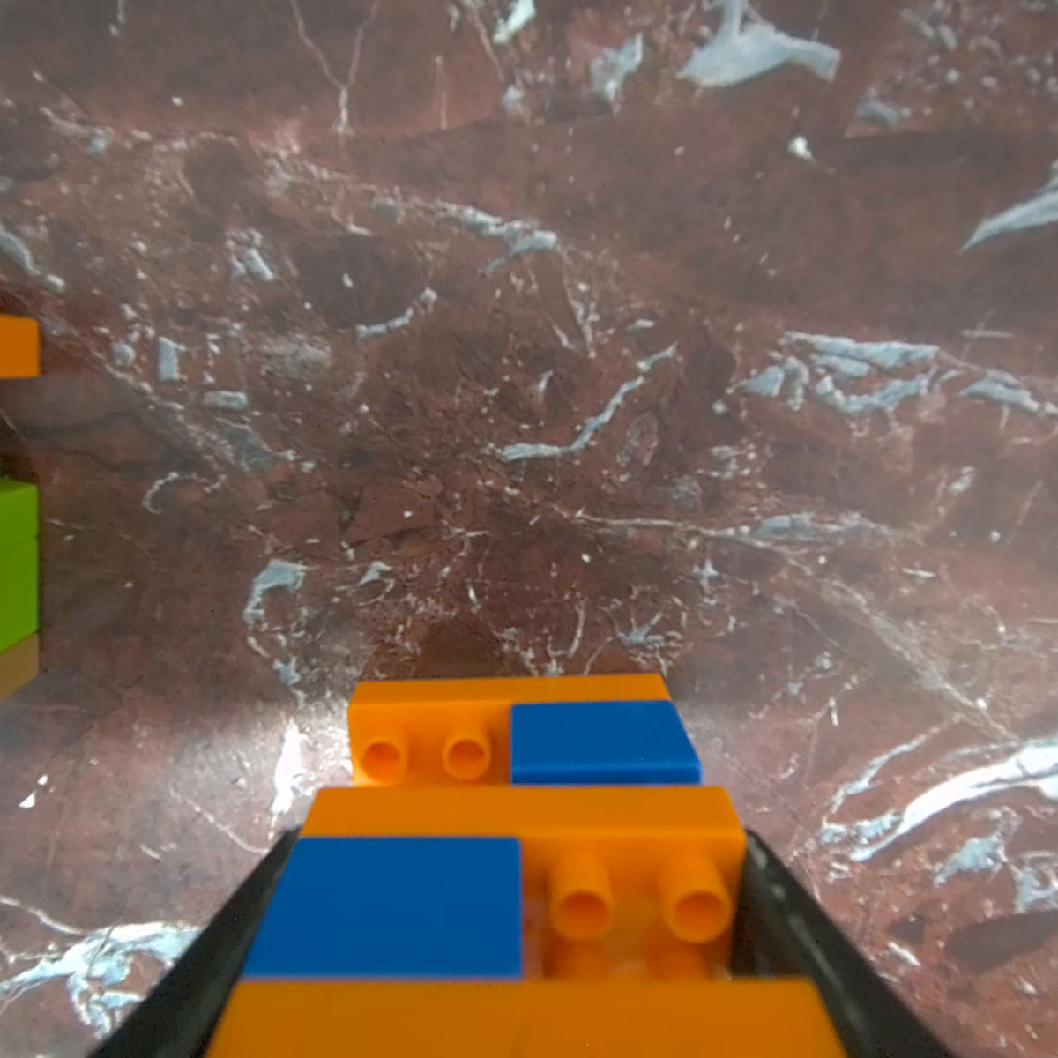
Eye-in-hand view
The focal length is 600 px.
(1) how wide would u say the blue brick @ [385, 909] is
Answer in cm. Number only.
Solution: 1.8
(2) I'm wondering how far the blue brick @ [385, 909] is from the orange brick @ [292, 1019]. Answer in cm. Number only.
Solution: 1.5
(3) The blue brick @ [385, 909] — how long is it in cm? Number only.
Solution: 3.2
